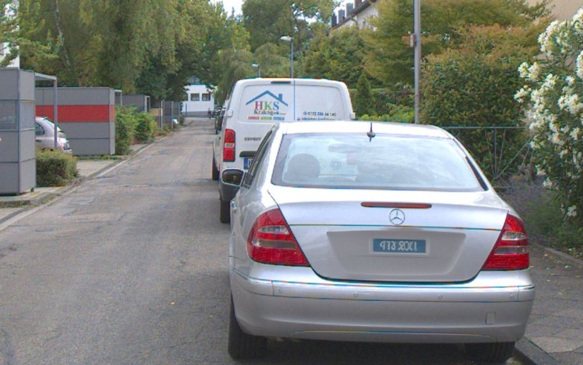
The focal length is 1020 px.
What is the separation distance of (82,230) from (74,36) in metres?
37.6

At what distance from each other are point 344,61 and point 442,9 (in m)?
16.5

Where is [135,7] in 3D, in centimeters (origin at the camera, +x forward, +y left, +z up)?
(4847, 754, 803)

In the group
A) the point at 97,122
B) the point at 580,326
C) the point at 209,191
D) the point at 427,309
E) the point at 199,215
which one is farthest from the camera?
the point at 97,122

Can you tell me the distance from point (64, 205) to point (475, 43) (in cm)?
779

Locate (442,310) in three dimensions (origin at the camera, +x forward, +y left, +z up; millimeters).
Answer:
(5470, -798, -642)

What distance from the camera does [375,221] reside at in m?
5.47

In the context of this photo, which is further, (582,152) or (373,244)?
(582,152)

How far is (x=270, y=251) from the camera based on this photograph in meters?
5.57

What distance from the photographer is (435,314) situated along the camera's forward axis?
5.49m

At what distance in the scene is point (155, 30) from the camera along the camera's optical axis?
4925 centimetres

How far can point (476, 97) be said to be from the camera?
15097mm

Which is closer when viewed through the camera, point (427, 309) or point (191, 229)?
point (427, 309)

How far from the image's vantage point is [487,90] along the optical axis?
599 inches

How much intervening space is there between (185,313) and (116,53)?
43.3 m

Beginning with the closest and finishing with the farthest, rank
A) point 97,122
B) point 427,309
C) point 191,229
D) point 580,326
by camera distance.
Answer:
point 427,309 → point 580,326 → point 191,229 → point 97,122

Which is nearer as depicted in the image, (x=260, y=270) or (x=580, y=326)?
(x=260, y=270)

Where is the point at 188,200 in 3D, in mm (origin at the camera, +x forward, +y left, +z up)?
(17659, 1790, -296)

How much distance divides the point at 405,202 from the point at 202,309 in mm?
2999

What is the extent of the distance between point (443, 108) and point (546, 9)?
218 inches

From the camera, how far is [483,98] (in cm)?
1531

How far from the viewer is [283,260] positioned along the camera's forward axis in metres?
5.49

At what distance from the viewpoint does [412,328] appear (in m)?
5.43
